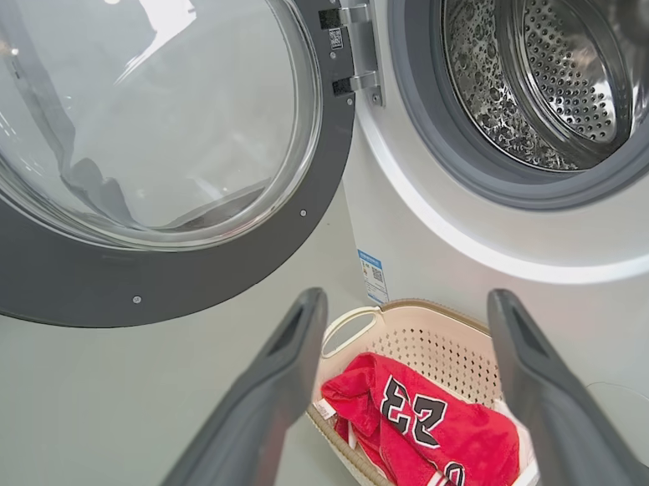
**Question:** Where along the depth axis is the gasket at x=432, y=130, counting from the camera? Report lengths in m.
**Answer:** approximately 0.474 m

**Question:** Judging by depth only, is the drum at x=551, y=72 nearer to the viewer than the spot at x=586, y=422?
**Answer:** no

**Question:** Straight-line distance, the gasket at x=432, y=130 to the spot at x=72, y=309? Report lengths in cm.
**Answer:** approximately 38.8 cm

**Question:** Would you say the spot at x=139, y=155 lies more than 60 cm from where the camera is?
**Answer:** no

